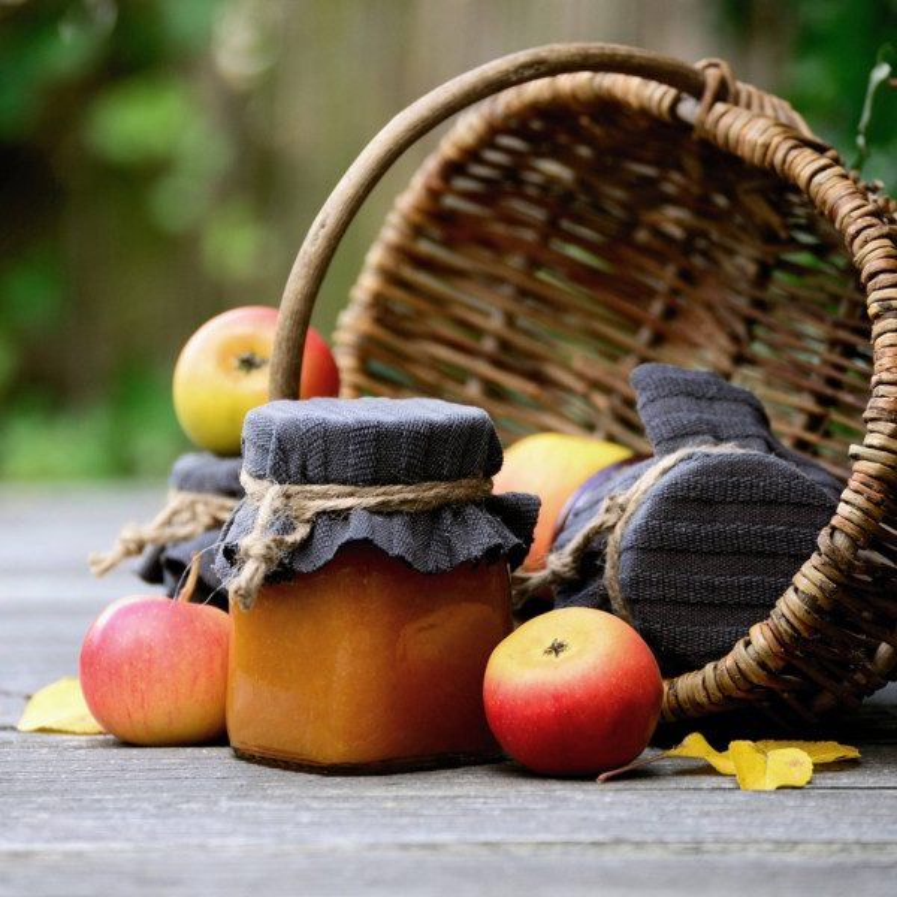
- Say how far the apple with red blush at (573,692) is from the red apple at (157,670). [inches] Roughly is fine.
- That's roughly 6 inches.
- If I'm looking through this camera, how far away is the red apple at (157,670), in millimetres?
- The red apple at (157,670) sits about 688 millimetres away.
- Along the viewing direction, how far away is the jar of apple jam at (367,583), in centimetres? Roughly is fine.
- I'd estimate 64 centimetres.
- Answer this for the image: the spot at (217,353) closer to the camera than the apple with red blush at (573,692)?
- No.
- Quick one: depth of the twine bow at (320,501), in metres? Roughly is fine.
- Somewhere near 0.64 metres.
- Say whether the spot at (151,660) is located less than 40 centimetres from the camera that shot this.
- No.
